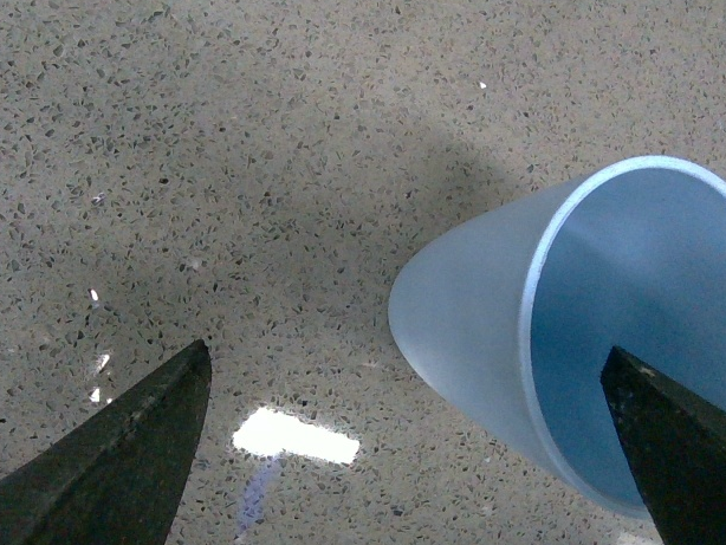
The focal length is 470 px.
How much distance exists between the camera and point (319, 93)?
0.598 feet

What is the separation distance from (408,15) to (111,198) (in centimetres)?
13.8

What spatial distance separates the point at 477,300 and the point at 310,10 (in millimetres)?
141

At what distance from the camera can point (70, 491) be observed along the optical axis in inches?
2.38

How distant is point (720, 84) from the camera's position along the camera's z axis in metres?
0.258

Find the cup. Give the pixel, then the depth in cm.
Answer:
(492,328), 9.6 cm

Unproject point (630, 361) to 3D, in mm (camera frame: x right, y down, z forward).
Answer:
(54, 18, 95)

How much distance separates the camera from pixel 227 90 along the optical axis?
0.171m

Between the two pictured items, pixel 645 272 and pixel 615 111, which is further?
pixel 615 111

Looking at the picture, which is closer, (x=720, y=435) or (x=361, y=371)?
(x=720, y=435)

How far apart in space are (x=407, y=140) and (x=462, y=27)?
6.0 centimetres

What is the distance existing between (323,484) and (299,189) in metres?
0.111

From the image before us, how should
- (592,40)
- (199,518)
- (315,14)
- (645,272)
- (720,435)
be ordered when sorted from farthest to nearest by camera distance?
(592,40) > (315,14) > (199,518) > (645,272) > (720,435)

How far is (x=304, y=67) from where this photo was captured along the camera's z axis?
0.181 m

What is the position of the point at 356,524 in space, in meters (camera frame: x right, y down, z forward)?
(-0.003, 0.097, 0.180)

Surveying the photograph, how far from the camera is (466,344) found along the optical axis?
0.352 feet

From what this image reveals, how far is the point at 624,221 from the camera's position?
12.9 centimetres

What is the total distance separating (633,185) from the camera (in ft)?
0.351
